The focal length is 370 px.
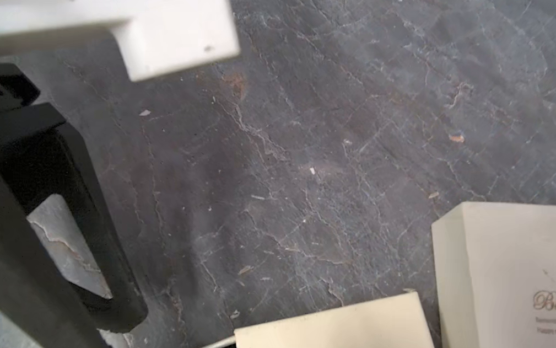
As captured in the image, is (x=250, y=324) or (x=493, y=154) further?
(x=493, y=154)

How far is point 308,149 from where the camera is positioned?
224 millimetres

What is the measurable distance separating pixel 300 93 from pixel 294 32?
46 mm

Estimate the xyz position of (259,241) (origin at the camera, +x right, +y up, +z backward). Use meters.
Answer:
(-0.010, -0.035, -0.200)

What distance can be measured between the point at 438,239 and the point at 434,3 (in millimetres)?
167

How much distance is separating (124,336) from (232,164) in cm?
10.3

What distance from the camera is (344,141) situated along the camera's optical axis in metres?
0.227

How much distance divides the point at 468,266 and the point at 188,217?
0.142 meters

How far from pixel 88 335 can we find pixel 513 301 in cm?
16.4

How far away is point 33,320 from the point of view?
9.1 centimetres

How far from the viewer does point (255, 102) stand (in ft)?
0.776

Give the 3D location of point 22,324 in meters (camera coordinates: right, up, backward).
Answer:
(-0.065, -0.035, -0.091)

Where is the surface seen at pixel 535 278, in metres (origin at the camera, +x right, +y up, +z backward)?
(0.113, -0.043, -0.160)

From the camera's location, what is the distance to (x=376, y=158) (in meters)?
0.222

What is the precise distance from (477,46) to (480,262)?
158mm

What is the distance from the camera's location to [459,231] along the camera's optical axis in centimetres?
17.2

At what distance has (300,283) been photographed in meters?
0.191

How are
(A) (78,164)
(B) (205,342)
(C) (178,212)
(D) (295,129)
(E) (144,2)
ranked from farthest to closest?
(D) (295,129) > (C) (178,212) > (B) (205,342) > (A) (78,164) > (E) (144,2)

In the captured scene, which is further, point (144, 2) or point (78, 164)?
point (78, 164)

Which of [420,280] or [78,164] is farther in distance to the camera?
[420,280]

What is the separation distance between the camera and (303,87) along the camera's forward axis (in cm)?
24.2

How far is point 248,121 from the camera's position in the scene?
231mm

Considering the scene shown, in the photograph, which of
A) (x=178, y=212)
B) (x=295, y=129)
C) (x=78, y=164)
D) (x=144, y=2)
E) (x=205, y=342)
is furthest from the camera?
(x=295, y=129)
